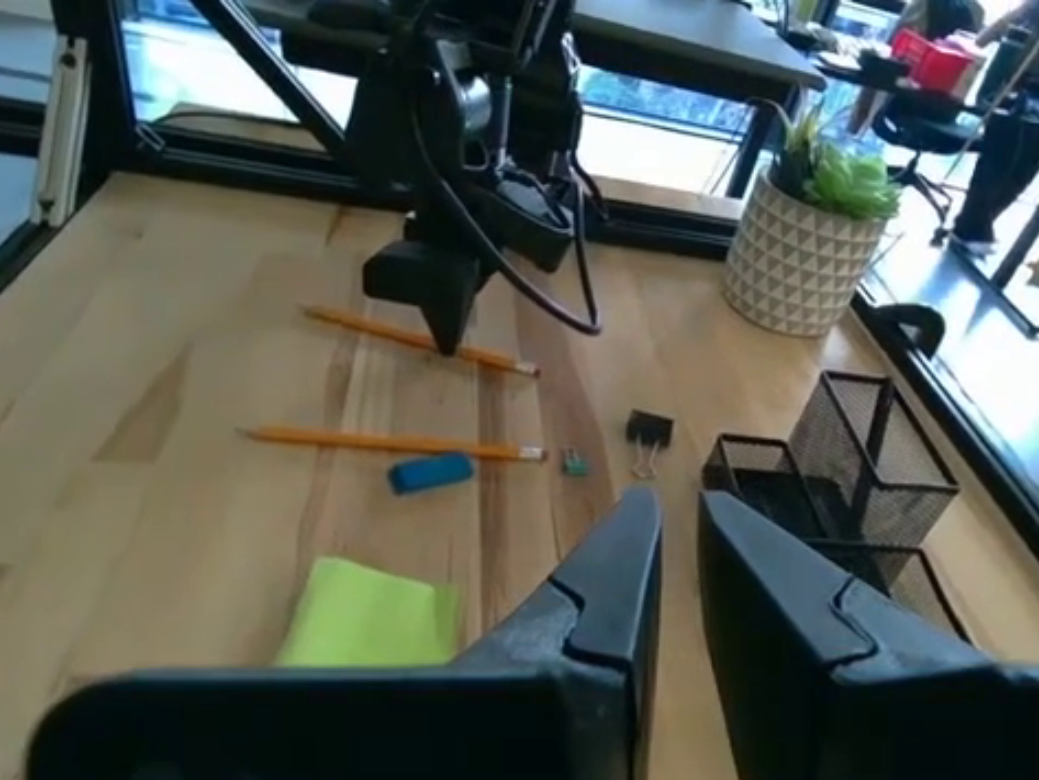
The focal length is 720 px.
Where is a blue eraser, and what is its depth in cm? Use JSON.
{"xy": [438, 471], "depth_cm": 43.5}
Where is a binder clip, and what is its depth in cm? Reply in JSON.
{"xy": [646, 427], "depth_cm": 51.3}
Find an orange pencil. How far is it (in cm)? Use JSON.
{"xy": [326, 315], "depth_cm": 52.9}
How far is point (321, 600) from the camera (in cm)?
34.2
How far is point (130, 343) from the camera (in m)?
0.46
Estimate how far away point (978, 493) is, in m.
0.57
